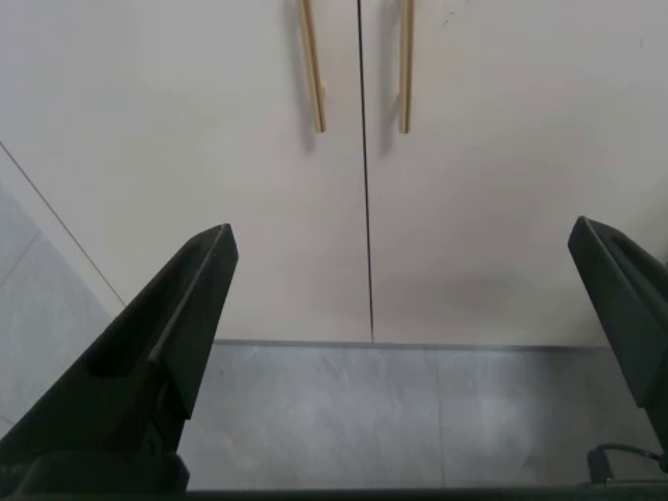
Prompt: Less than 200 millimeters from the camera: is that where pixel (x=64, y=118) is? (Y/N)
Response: N.

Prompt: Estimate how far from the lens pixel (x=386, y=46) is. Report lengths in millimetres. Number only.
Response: 379

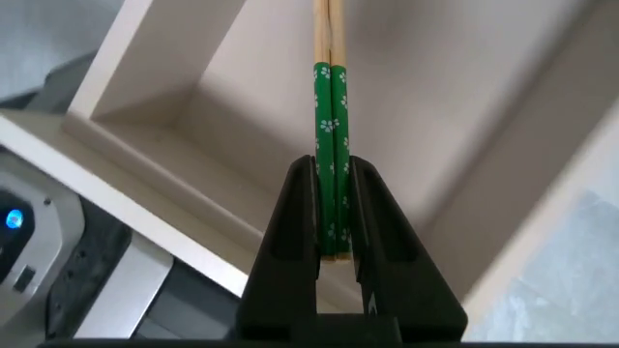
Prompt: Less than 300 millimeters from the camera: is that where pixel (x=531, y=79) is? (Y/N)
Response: N.

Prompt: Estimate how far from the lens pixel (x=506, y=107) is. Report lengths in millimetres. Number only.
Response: 368

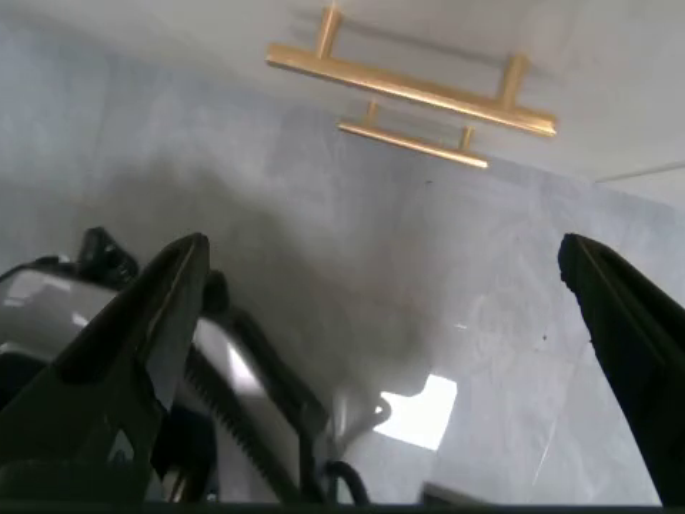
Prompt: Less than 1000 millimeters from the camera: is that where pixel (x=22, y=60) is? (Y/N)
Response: Y.

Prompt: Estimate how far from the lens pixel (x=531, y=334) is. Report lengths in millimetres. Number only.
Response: 661

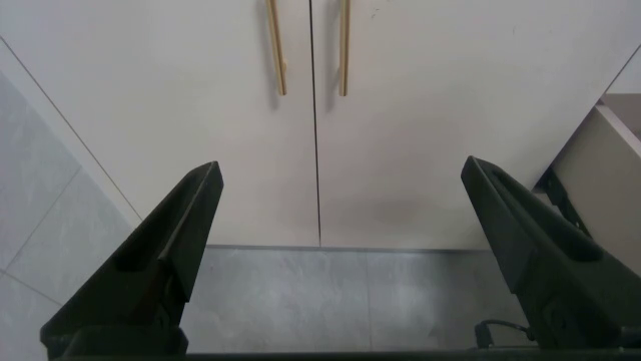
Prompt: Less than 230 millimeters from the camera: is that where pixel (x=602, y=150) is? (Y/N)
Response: N.

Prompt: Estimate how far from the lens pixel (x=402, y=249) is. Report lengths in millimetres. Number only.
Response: 765

